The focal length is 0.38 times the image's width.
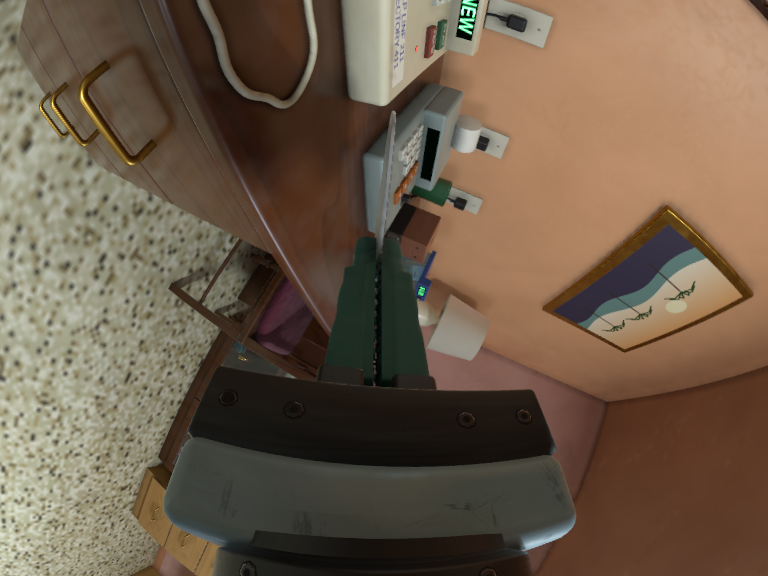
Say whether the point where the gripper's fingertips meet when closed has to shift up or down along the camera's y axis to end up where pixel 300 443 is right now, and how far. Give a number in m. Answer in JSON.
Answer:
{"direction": "down", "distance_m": 0.051}

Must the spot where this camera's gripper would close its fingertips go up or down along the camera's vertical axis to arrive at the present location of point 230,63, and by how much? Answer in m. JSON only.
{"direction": "up", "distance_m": 0.104}

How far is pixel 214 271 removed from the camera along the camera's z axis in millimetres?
1164

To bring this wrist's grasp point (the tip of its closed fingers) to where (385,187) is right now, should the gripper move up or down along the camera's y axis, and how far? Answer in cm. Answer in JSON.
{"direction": "up", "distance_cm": 2.3}

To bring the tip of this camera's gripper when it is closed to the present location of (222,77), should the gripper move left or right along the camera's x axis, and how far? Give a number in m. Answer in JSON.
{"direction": "left", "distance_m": 0.089}

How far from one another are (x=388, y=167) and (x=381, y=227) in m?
0.027

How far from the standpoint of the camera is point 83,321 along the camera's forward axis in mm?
567

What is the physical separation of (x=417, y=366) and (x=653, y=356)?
4.909ft

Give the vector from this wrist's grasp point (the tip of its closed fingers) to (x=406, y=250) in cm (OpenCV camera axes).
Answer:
(5.5, -6.3, 48.3)

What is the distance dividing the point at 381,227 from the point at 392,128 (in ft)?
0.166

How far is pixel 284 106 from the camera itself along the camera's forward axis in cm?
17.3

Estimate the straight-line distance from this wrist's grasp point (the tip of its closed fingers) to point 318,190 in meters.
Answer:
0.163

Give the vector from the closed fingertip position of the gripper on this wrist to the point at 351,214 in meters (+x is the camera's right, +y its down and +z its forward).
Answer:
(-0.043, -0.085, 0.242)

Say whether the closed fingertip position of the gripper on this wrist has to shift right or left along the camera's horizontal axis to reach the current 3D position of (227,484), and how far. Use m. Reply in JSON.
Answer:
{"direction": "left", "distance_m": 0.023}

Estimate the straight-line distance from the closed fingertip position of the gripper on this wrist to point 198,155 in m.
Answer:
0.170

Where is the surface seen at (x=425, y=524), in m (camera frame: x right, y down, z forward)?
(0.007, 0.040, 0.037)

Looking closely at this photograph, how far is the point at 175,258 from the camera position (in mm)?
910

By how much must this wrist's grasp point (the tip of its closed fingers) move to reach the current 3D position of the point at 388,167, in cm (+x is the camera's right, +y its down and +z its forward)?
(0.6, -3.2, -4.5)

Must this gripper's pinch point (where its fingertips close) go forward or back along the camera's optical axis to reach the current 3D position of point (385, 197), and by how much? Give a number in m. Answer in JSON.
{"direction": "back", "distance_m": 0.044}

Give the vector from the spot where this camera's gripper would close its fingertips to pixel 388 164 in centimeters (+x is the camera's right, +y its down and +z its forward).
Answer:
(0.6, -3.4, -4.5)
